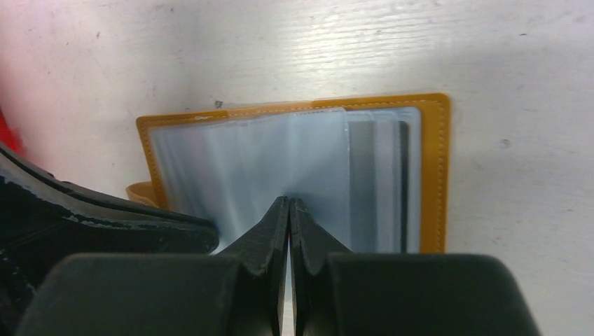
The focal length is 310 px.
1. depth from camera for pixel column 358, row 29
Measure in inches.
5.0 inches
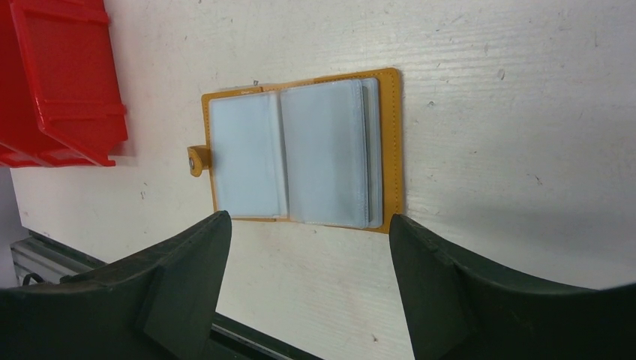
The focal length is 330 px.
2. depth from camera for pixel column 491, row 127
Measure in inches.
7.0 inches
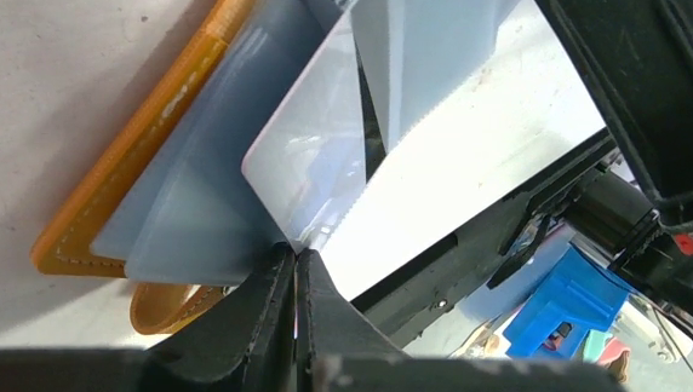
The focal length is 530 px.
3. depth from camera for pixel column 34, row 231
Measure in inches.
4.1 inches
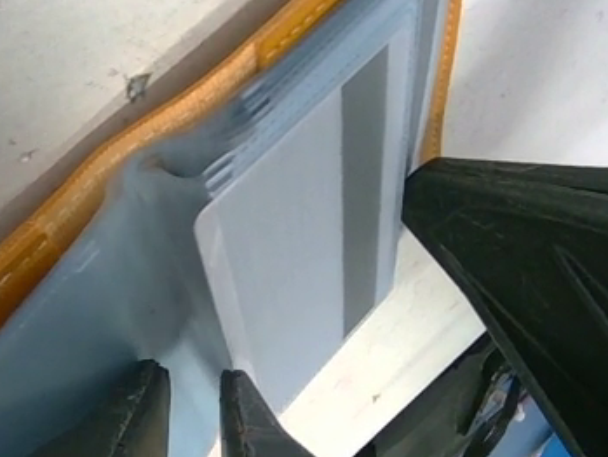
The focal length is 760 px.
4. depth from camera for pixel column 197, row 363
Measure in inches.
5.8 inches
